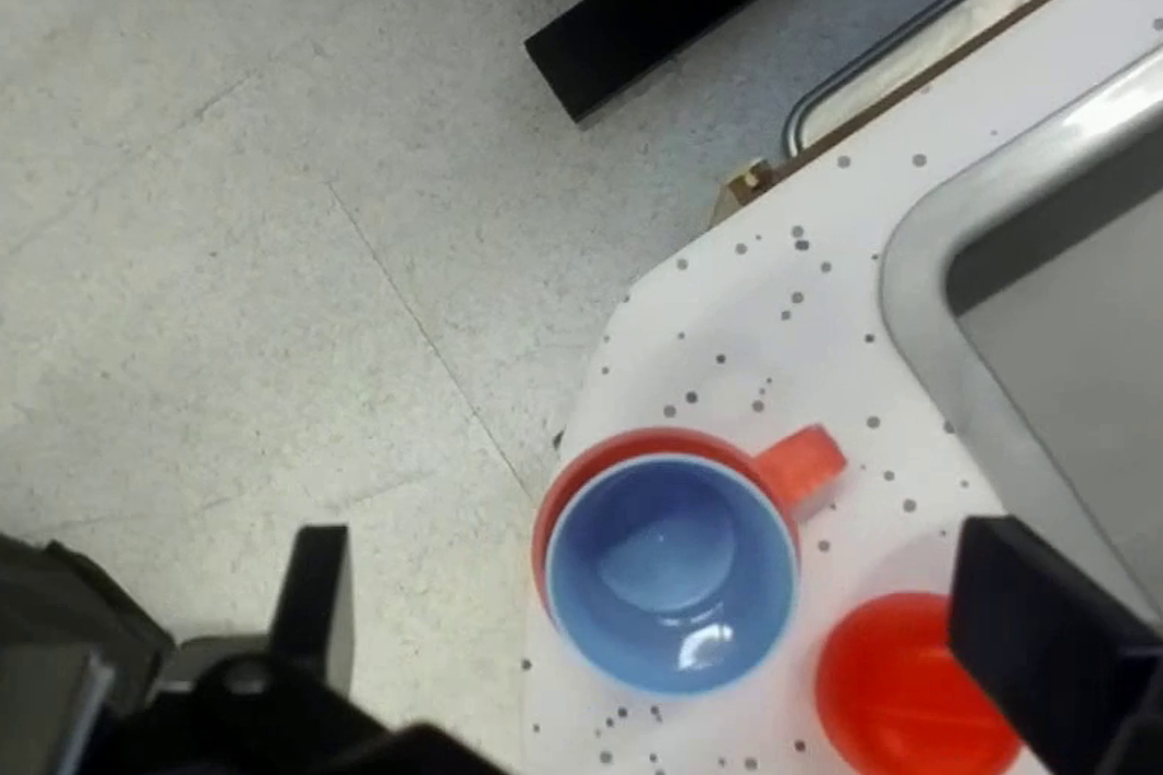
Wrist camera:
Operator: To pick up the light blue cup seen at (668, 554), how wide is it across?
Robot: 55 mm
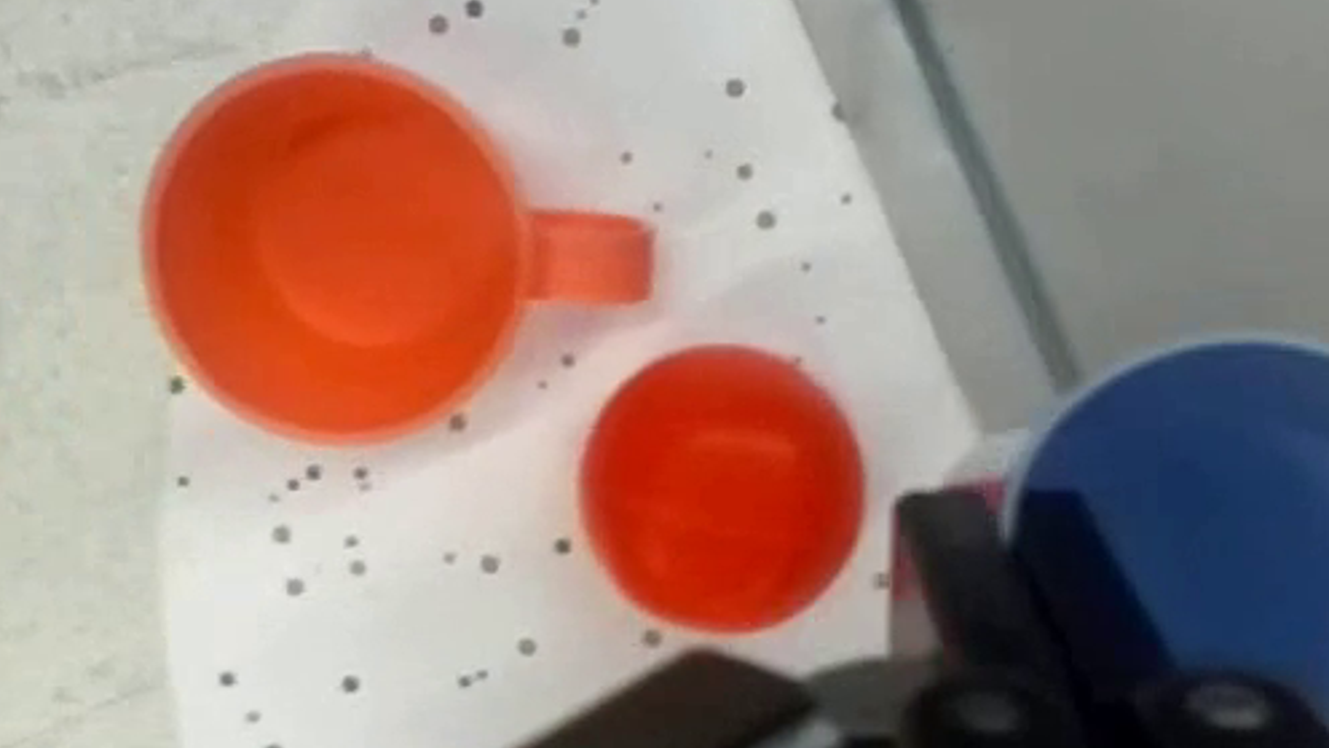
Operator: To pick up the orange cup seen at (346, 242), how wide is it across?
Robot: 59 mm
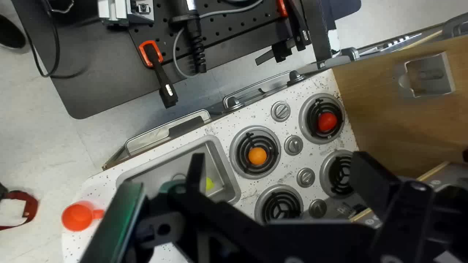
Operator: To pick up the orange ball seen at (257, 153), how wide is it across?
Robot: 43 mm
